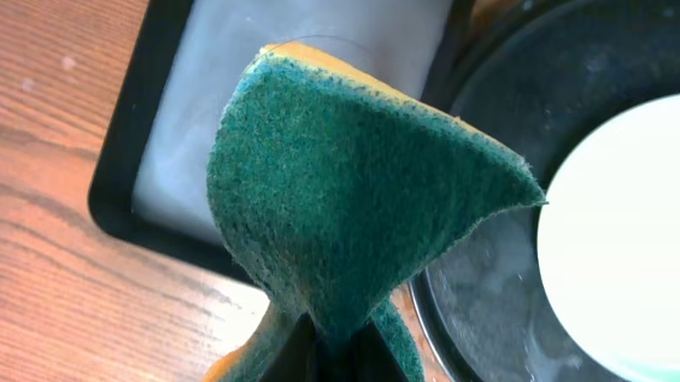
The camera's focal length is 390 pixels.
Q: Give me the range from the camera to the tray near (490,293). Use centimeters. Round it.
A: ~28 centimeters
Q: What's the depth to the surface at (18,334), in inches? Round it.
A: ~11 inches
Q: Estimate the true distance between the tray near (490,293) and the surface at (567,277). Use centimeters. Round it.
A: ~6 centimeters
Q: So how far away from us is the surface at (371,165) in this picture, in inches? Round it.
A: ~3 inches
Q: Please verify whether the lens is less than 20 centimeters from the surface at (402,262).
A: Yes
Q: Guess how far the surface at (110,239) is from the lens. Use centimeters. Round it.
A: ~28 centimeters
